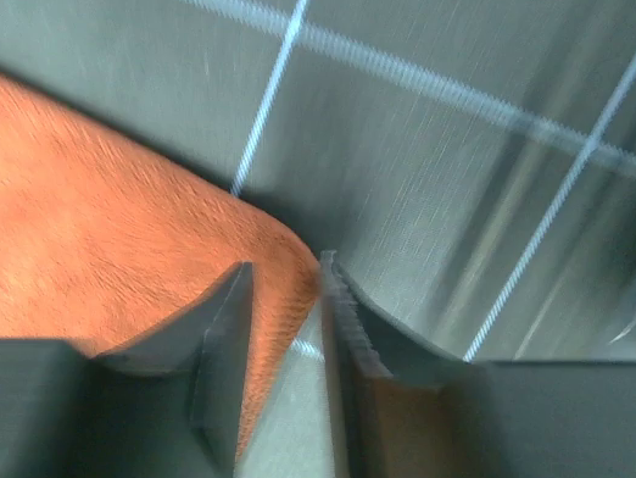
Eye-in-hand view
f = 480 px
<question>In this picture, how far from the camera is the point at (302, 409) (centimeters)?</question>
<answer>19.8</answer>
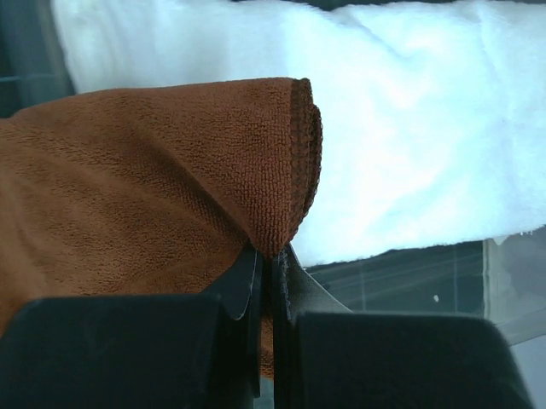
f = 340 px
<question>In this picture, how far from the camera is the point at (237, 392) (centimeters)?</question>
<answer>6.2</answer>
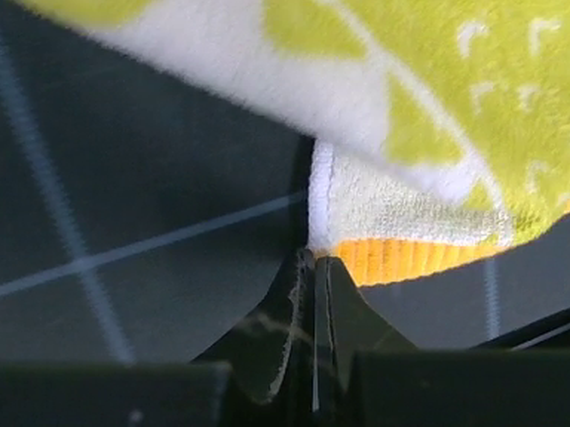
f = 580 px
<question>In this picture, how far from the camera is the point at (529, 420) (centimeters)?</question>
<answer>3.2</answer>
